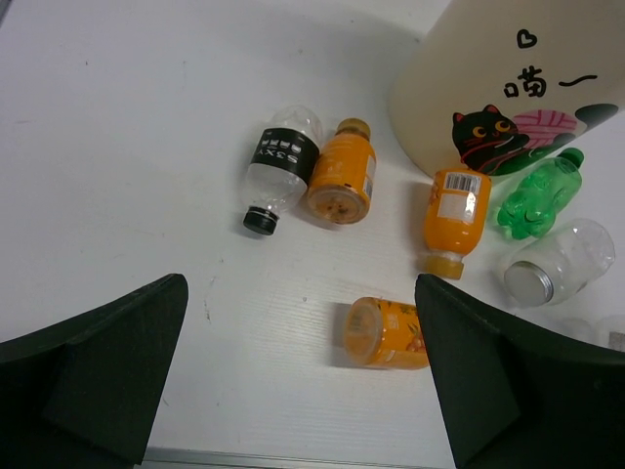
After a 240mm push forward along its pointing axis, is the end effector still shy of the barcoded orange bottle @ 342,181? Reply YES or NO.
NO
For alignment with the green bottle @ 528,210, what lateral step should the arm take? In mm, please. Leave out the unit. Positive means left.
-260
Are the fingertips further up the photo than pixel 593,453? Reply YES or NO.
YES
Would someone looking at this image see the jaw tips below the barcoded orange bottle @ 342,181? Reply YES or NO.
YES
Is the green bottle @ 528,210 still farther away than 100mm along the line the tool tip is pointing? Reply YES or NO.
YES
